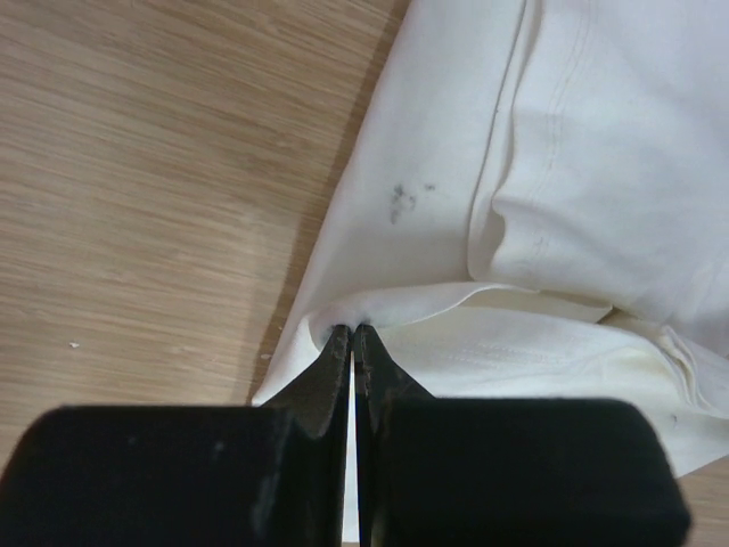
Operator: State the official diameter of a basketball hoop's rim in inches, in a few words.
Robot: 18 inches
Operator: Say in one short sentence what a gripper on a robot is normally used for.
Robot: It is normally used for grasping and holding objects.
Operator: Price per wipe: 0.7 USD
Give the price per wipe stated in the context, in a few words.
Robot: 0.7 USD
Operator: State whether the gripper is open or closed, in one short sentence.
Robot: The gripper's fingertips are together, so it is closed.
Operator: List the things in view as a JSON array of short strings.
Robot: ["white cloth", "wooden surface", "black gripper"]
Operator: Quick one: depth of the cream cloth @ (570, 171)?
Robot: 17.3 centimetres
